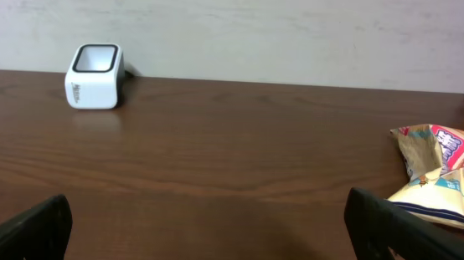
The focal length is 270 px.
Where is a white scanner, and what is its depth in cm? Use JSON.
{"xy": [94, 77], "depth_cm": 45.9}
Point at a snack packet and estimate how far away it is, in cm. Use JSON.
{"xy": [438, 173], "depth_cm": 27.7}
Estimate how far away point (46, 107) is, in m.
0.494
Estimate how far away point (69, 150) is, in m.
0.391
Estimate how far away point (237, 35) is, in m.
0.568
